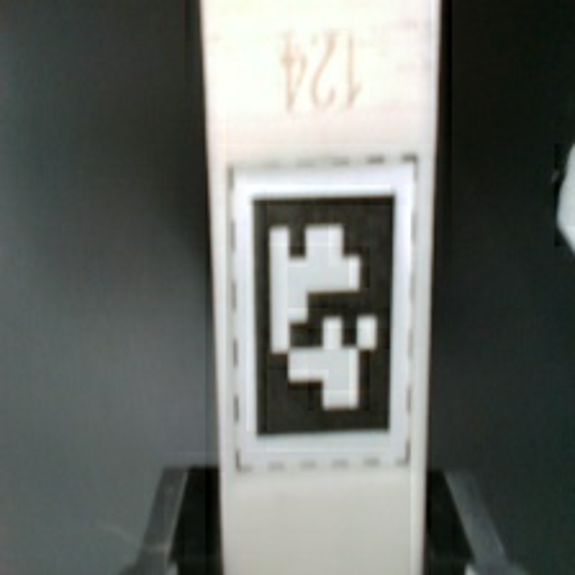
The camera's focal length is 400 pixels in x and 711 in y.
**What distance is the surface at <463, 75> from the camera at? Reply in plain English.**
The depth of the surface at <463, 75> is 96 mm.

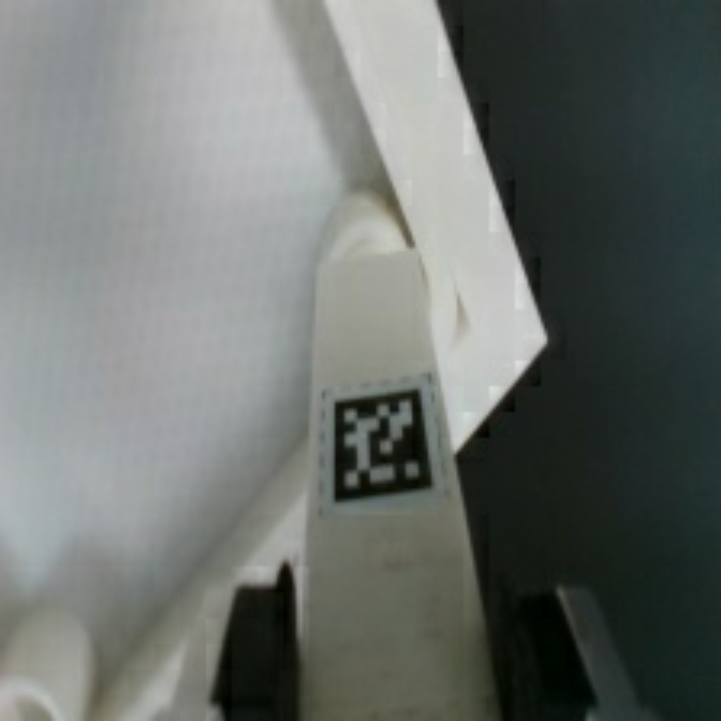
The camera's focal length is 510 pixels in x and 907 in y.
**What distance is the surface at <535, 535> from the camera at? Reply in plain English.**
The depth of the surface at <535, 535> is 233 mm.

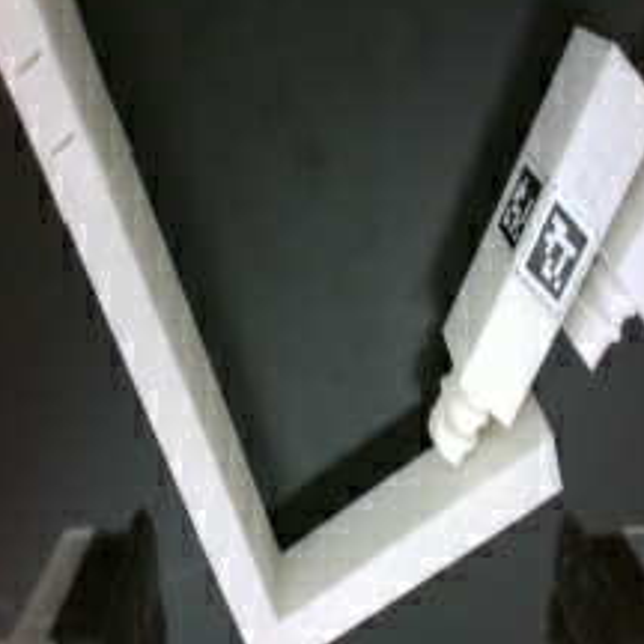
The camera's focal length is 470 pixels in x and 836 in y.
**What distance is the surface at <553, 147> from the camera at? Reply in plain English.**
The depth of the surface at <553, 147> is 203 mm.

